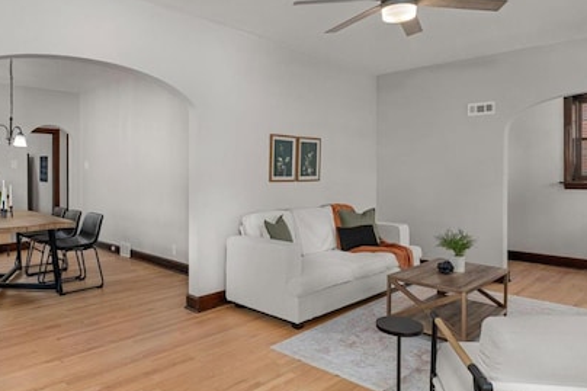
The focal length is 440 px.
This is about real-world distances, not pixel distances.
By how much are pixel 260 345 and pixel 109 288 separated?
2426 millimetres

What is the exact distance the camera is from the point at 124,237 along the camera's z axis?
7.01 m

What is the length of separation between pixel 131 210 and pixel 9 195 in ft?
5.81

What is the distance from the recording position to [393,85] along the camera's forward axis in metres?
6.68

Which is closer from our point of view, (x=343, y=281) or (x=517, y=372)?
(x=517, y=372)

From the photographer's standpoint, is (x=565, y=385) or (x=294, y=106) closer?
(x=565, y=385)

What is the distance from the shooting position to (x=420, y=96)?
6.41 metres

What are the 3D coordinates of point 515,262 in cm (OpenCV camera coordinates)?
(340, 101, 709)

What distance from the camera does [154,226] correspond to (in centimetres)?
642

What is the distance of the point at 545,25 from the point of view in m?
4.58

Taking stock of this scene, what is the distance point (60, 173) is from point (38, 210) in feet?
2.92

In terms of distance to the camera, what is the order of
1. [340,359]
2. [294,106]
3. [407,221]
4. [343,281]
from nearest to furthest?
[340,359], [343,281], [294,106], [407,221]

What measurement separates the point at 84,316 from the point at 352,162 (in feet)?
13.1

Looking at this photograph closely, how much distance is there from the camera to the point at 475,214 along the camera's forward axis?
236 inches

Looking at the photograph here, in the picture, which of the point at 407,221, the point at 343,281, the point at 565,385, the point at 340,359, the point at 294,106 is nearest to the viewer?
the point at 565,385

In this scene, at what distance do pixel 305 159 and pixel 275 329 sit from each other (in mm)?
2361

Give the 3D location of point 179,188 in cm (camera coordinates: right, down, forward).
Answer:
(-156, -11, 596)

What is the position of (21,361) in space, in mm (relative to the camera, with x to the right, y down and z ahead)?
(-1996, 1206, 3195)

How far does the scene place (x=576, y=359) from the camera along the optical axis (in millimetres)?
1596

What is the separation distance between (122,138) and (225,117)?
10.4ft

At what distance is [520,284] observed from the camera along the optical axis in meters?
5.73

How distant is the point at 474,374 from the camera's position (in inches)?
65.9
